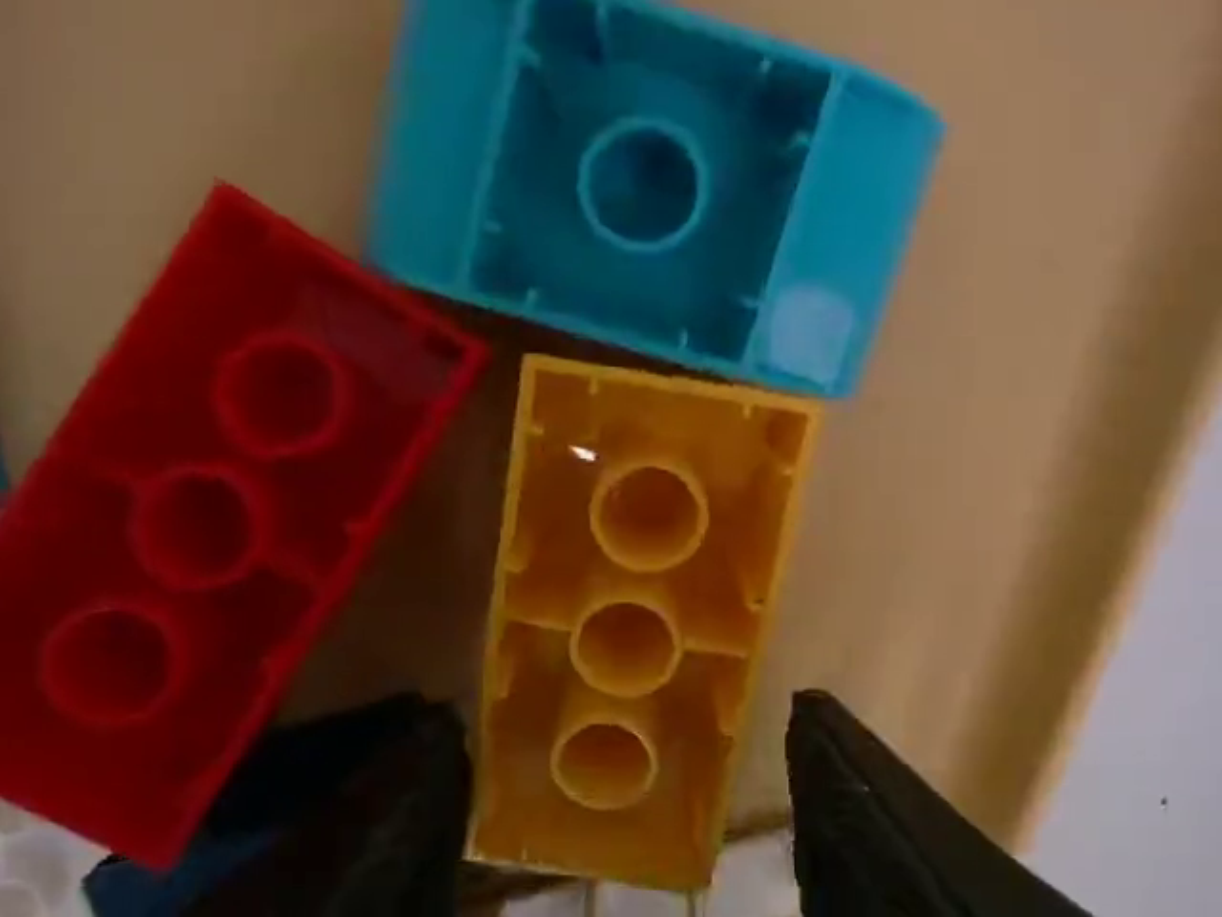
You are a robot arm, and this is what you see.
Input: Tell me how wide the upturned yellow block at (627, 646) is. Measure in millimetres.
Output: roughly 32 mm
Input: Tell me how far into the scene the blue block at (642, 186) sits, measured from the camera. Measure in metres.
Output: roughly 0.082 m
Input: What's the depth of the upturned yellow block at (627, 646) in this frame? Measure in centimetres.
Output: roughly 9.2 cm
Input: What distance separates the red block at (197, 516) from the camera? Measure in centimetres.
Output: roughly 7.9 cm
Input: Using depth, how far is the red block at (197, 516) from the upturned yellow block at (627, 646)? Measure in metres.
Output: roughly 0.051 m
